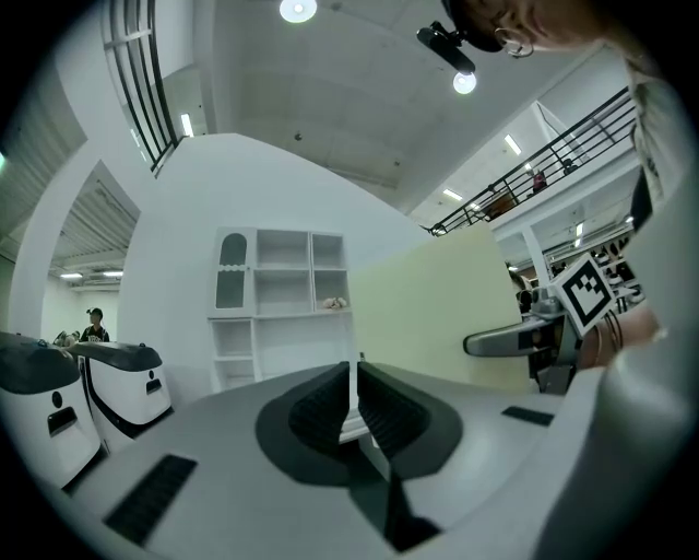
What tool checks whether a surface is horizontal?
A spirit level
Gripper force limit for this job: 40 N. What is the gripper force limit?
40 N
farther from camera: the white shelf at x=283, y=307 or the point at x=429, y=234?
The point at x=429, y=234 lies farther out.
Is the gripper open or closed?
Nearly closed
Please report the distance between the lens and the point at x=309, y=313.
That's 1.06m.
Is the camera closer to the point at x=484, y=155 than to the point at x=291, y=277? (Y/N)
N
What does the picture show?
A wide-angle view past a gripper's dark jaws shows a white shelving unit, a pale yellow panel, white machines on the left and a person leaning in at the upper right.
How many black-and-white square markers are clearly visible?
One
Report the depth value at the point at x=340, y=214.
1.68m, roughly.
